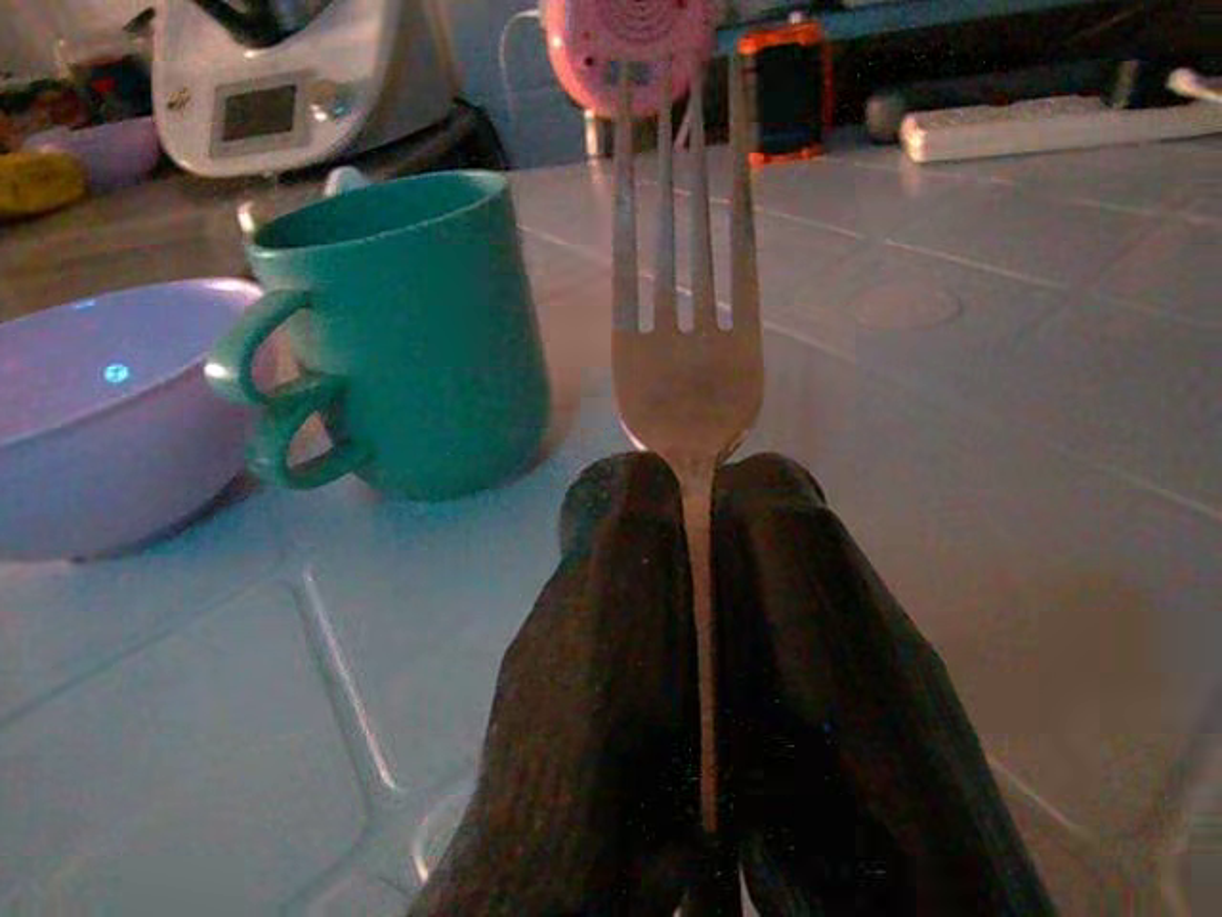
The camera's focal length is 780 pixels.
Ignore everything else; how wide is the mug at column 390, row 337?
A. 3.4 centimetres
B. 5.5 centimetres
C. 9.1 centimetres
C
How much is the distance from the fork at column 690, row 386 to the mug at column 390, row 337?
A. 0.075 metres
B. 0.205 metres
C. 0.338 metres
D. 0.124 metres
D
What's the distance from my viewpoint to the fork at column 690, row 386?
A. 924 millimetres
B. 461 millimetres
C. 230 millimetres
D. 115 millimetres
D
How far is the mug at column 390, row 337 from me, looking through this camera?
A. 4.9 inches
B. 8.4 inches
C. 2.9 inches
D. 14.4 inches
B
